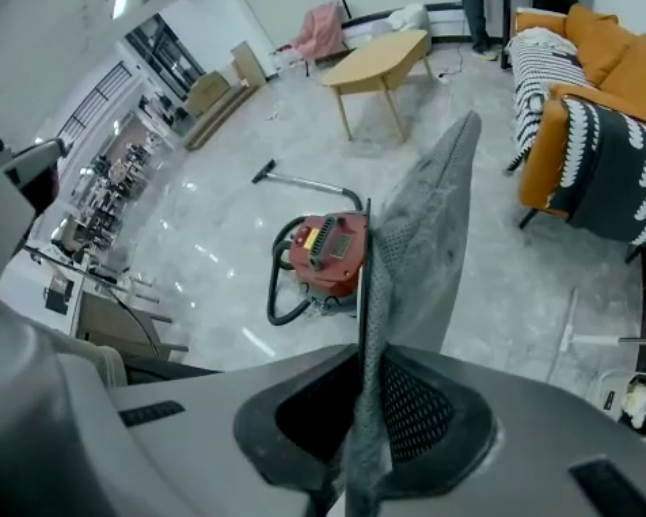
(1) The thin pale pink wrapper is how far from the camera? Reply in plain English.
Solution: No thin pale pink wrapper in view, so I can't say.
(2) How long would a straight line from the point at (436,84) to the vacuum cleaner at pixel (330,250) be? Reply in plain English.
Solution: It comes to 181.2 cm.
